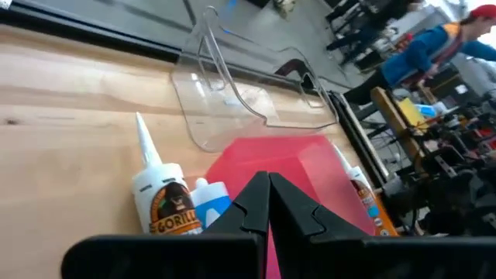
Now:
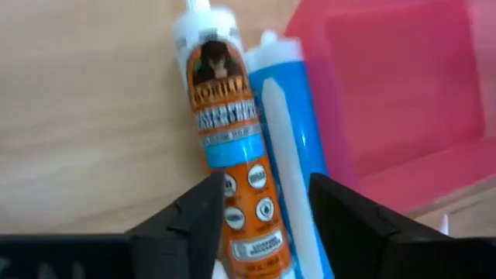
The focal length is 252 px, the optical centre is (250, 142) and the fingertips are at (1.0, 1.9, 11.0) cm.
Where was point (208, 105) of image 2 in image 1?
[171, 231]
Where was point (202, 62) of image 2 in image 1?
[166, 199]
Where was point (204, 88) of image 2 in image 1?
[168, 220]
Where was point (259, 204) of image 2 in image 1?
out of view
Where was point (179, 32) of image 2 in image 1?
[143, 180]
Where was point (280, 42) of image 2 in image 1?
[211, 184]
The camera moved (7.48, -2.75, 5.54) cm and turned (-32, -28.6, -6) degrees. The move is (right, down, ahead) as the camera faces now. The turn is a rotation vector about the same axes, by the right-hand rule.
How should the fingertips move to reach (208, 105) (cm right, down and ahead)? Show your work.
Same point in image 1: (171, 231)
Lens distortion: small
Corrected for the turn = (171, 231) rotated by (32, 28.6, 6) degrees = (303, 81)
Parallax in x = 303 - 208 = 95 px
Pixels from centre = 303 - 250 = 53 px
Depth = (focal length × move right - pixels from centre × move ahead) / parallax = (252 × 7.48 - 53 × 5.54) / 95 = (1884.96 - 293.62) / 95 = 1591.34 / 95 = 16.8 cm
Right of the camera = (x - centre x) × depth / focal length = (208 - 250) × 16.8 / 252 = -2.8 cm
Down from the camera = (y - centre y) × depth / focal length = (105 - 142) × 16.8 / 252 = -2.5 cm
From the fingertips = (right, down, depth) - fingertips = (-2.8, -2.5, 16.8) - (1.0, 1.9, 11.0) = (-3.8, -4.4, 5.8) cm
Would the fingertips close on that exact spot? no
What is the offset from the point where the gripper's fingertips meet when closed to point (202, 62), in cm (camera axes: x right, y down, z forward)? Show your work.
Same point in image 1: (166, 199)
Lens distortion: small
Corrected for the turn = (166, 199) rotated by (32, 28.6, 6) degrees = (300, 49)
Parallax in x = 300 - 202 = 98 px
Pixels from centre = 300 - 250 = 50 px
Depth = (focal length × move right - pixels from centre × move ahead) / parallax = (252 × 7.48 - 50 × 5.54) / 98 = (1884.96 - 277) / 98 = 1607.96 / 98 = 16.4 cm
Right of the camera = (x - centre x) × depth / focal length = (202 - 250) × 16.4 / 252 = -3.1 cm
Down from the camera = (y - centre y) × depth / focal length = (62 - 142) × 16.4 / 252 = -5.2 cm
From the fingertips = (right, down, depth) - fingertips = (-3.1, -5.2, 16.4) - (1.0, 1.9, 11.0) = (-4.1, -7.1, 5.4) cm
Would the fingertips close on that exact spot? no
